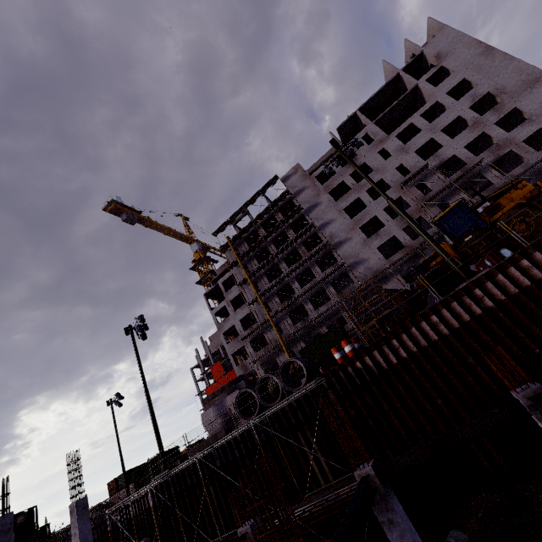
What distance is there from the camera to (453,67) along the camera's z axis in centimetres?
3762

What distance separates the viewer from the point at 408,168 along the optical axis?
123 feet

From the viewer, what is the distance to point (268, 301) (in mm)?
43531

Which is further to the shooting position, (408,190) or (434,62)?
(434,62)

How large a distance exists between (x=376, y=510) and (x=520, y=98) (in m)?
46.3

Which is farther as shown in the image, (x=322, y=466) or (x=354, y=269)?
(x=354, y=269)

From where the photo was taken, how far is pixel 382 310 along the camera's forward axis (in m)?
13.9

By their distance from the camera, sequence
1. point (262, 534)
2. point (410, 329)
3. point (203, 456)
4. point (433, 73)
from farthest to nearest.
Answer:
point (433, 73), point (203, 456), point (410, 329), point (262, 534)

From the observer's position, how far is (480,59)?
36.1 m

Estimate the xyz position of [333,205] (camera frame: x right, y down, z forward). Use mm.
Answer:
(9604, -10126, 41812)

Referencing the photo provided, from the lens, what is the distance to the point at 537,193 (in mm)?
12992

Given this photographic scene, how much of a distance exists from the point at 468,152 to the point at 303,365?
120ft

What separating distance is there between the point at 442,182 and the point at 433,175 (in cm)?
155

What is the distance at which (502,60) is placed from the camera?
34.8 metres

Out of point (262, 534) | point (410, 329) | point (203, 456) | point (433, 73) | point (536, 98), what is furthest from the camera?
point (433, 73)

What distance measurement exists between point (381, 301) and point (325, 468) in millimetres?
8417

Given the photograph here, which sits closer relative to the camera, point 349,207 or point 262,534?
point 262,534

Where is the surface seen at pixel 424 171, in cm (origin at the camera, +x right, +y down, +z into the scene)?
(2065, -1337, 3641)

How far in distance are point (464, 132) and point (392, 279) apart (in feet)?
69.5

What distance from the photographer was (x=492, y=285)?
11227 mm

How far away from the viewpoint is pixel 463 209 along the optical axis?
16547mm

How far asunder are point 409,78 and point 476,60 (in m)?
8.04

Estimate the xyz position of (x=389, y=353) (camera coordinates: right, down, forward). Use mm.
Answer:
(5481, 3804, 12484)
